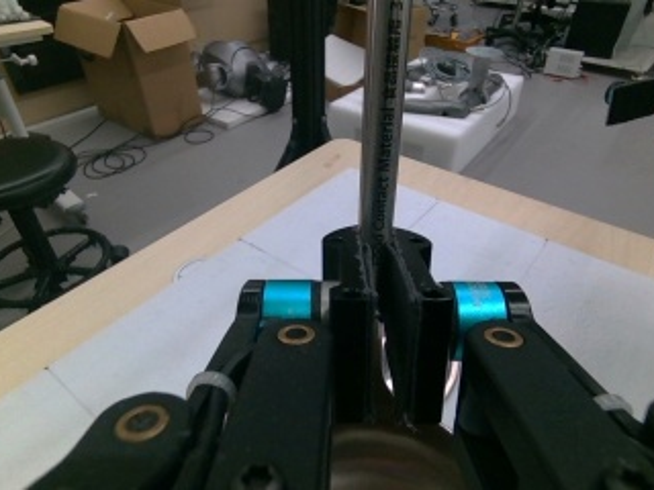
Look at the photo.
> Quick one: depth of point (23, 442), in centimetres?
It's about 29.0 cm away.
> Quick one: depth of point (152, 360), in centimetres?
It's about 34.1 cm away.
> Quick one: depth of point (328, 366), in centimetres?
It's about 6.2 cm away.
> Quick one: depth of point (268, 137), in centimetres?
It's about 215.3 cm away.
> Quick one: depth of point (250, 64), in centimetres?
It's about 240.0 cm away.
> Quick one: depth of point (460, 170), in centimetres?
It's about 186.9 cm away.
